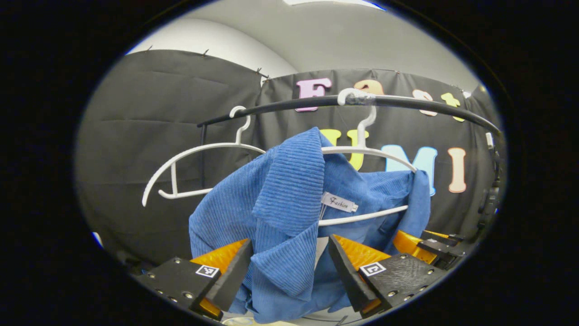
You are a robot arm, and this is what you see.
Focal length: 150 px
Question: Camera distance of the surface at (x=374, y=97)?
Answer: About 153mm

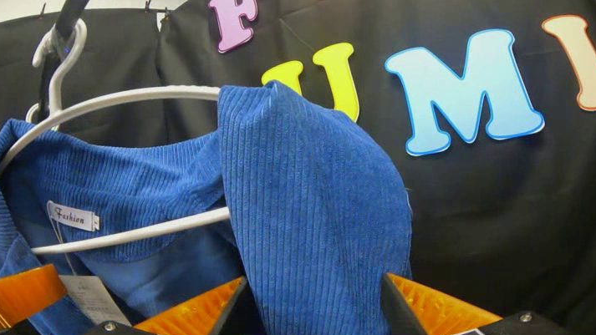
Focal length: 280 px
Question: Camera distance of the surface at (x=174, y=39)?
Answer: About 1006mm

